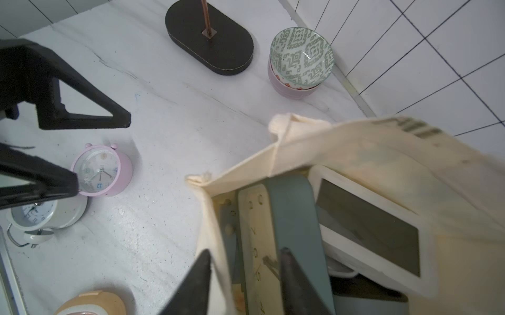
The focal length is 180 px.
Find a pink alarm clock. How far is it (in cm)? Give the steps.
Location: (102, 167)
Endpoints: (101, 145), (101, 195)
Size in pixels = 195 - 145 = 50 px
Real size ≈ 8.2 cm
Distance from the camera = focal length · real size / size in pixels = 180 · 8.2 / 50 = 29.5 cm
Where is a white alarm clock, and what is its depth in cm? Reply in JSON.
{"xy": [69, 212], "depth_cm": 28.1}
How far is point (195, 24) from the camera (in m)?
0.395
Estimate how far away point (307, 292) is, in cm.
6.6
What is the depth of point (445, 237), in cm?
16.9
